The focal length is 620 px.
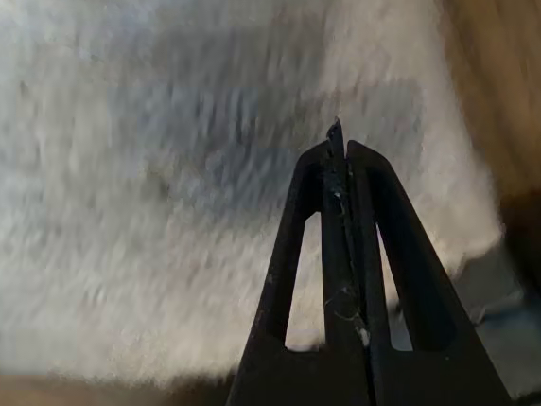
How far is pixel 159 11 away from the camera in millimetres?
163

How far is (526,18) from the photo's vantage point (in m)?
0.217

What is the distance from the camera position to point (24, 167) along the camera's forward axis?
0.195 m

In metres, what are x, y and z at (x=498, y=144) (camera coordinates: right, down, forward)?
(0.101, -0.026, 0.268)

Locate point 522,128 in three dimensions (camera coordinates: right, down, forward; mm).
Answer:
(109, -32, 262)

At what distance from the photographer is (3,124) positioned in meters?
0.185

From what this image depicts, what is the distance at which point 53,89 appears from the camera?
0.177m

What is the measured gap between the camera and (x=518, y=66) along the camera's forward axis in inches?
9.24

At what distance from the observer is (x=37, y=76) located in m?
0.174

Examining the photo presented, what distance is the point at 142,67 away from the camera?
0.171 m

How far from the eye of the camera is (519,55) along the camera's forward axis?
230 mm

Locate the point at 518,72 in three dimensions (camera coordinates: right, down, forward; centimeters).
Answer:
(9.7, -5.1, 23.7)

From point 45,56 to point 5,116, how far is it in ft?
0.086

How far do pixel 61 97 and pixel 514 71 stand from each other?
16.7cm
